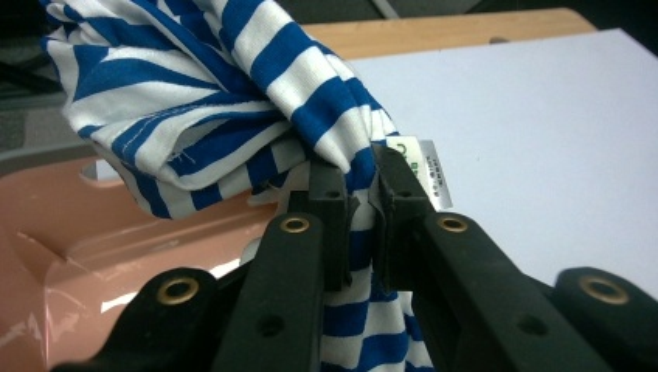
d(the striped garment seen at <233, 93>, the pink tray seen at <86, 225>):
19.2 cm
the pink tray seen at <86, 225> depth (from camera):
22.8 cm
less depth (the striped garment seen at <233, 93> vs point <72, 210>):
The striped garment seen at <233, 93>
point <166, 197> depth (from camera):
10.5 cm
